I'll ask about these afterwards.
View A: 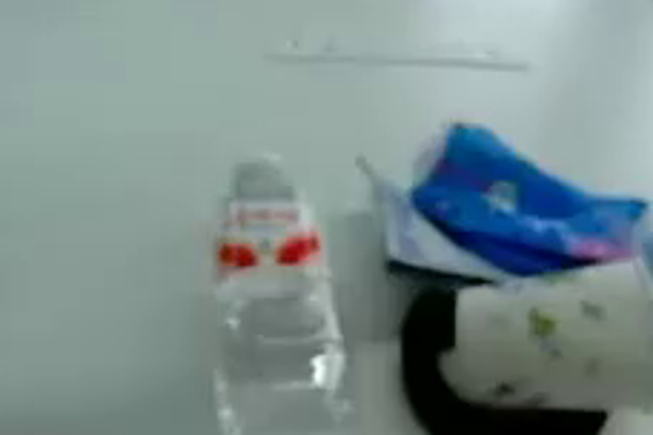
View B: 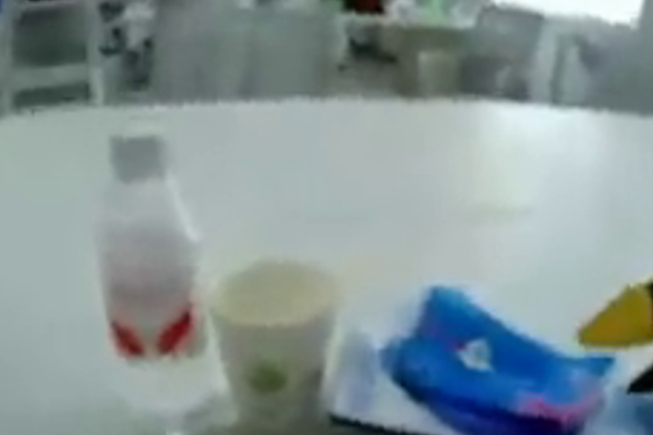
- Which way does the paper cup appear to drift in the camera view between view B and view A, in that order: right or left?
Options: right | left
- right
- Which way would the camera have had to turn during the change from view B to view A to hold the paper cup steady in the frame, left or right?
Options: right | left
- right
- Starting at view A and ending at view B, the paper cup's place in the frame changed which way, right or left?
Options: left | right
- left
